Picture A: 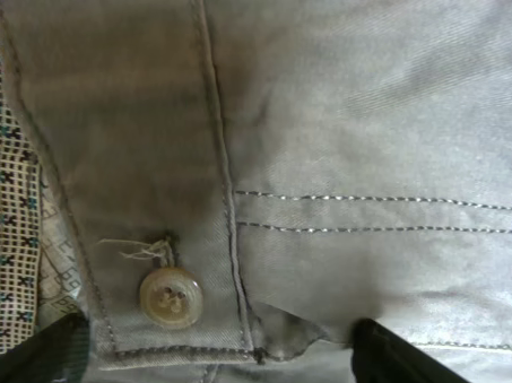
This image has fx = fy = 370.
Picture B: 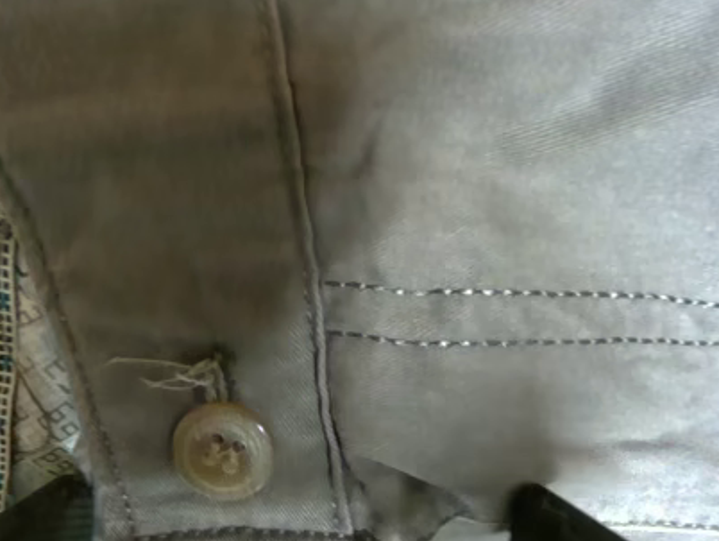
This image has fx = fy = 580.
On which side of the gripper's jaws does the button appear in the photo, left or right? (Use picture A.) Left.
